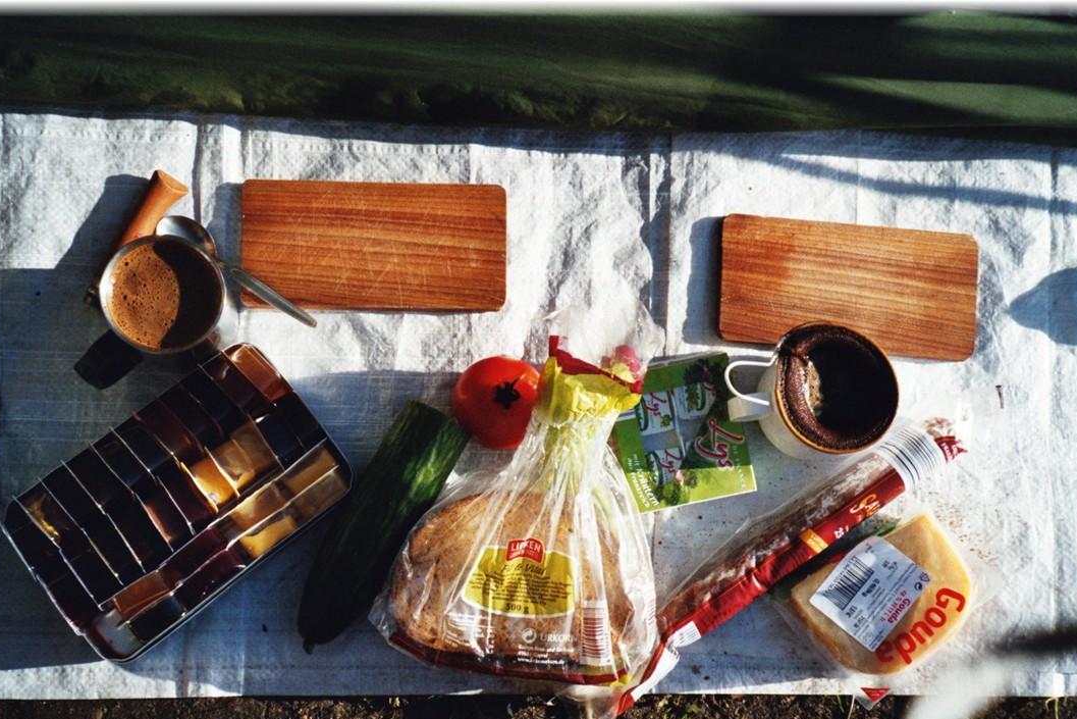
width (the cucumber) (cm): 5.0
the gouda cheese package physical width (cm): 13.1
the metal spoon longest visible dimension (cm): 14.2
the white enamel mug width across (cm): 9.6
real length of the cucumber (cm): 20.2
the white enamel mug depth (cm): 80.6
